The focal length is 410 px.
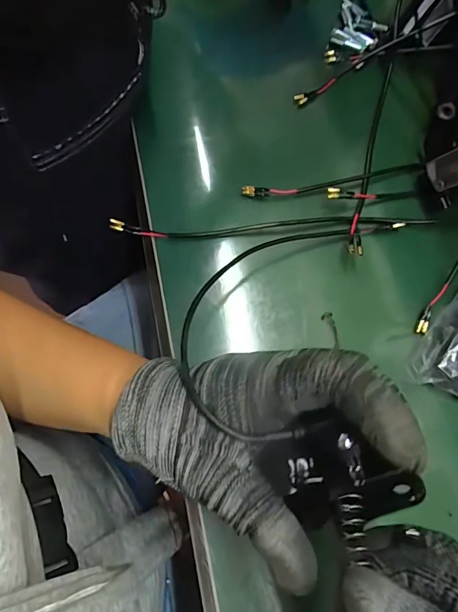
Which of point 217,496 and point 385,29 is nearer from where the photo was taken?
point 217,496

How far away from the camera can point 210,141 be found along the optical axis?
62.6 cm

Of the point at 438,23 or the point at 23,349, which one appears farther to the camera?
the point at 438,23

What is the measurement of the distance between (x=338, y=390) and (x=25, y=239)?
1.033ft

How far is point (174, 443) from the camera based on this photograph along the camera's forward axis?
0.647 ft

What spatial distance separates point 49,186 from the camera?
1.061 feet

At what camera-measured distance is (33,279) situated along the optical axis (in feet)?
1.366

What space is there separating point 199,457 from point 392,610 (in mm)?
94

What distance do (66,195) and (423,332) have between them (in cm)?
30.2

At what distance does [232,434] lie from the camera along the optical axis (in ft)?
0.634

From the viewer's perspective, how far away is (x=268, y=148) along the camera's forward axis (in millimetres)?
653

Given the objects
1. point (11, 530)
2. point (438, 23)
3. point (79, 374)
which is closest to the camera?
point (11, 530)

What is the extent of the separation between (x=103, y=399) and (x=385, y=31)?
42.4 centimetres

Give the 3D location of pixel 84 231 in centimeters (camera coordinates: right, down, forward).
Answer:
(-13.3, -6.9, 37.7)

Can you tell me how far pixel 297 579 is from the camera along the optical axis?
0.173m

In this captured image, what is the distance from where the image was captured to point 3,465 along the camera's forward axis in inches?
6.49

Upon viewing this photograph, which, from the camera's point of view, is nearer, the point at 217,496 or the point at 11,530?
the point at 11,530

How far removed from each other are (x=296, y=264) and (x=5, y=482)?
249mm

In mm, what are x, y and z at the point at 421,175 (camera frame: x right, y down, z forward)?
(166, -113, 353)

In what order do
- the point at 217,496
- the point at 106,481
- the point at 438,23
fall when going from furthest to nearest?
the point at 438,23
the point at 106,481
the point at 217,496

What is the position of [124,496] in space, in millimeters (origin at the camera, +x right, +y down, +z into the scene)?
(-82, 150, 322)

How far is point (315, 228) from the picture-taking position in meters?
0.329

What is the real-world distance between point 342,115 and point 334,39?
0.200 meters
